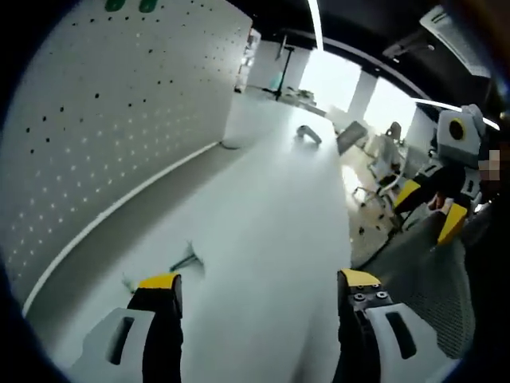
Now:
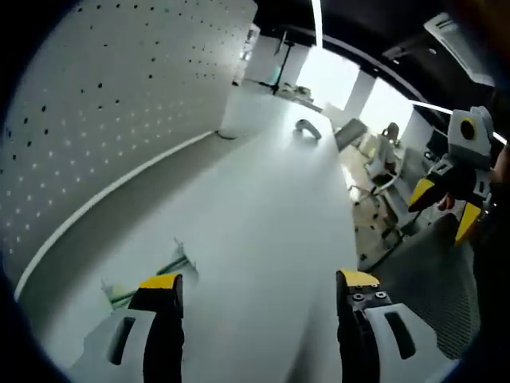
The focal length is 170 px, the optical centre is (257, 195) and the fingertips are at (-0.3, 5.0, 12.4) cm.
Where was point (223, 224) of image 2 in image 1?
[227, 227]
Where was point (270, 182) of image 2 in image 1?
[271, 188]
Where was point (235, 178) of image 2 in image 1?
[239, 186]
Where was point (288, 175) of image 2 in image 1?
[289, 181]
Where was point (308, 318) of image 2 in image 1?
[310, 318]
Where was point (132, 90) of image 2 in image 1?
[131, 102]
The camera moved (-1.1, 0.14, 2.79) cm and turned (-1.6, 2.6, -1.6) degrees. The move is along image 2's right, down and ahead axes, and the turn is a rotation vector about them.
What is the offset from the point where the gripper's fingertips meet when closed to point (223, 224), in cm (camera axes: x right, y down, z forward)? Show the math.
Same point in image 1: (227, 227)
Lens distortion: small
Corrected for the turn = (227, 227) rotated by (1.6, -2.6, 1.6) degrees = (218, 221)
Shift in x = 218 - 223 = -5 px, too small to triangulate
Estimated depth: about 21.1 cm
Right of the camera = (x - centre x) * depth / focal length = (223 - 257) * 21.1 / 170 = -4.2 cm
Down from the camera = (y - centre y) * depth / focal length = (224 - 195) * 21.1 / 170 = 3.6 cm
Offset = (right, down, depth) - fingertips = (-4.2, 3.6, 21.1) - (-0.3, 5.0, 12.4) = (-3.9, -1.4, 8.7) cm
Between the fingers? no
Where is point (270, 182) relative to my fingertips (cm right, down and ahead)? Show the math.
Same point in image 1: (271, 188)
Lens distortion: small
Corrected for the turn = (271, 188) rotated by (1.6, -2.6, 1.6) degrees = (264, 184)
Shift in x = 264 - 270 = -6 px, too small to triangulate
Estimated depth: about 31.3 cm
Right of the camera = (x - centre x) * depth / focal length = (270 - 257) * 31.3 / 170 = 2.4 cm
Down from the camera = (y - centre y) * depth / focal length = (182 - 195) * 31.3 / 170 = -2.4 cm
Offset = (right, down, depth) - fingertips = (2.4, -2.4, 31.3) - (-0.3, 5.0, 12.4) = (2.7, -7.4, 18.9) cm
Between the fingers? no
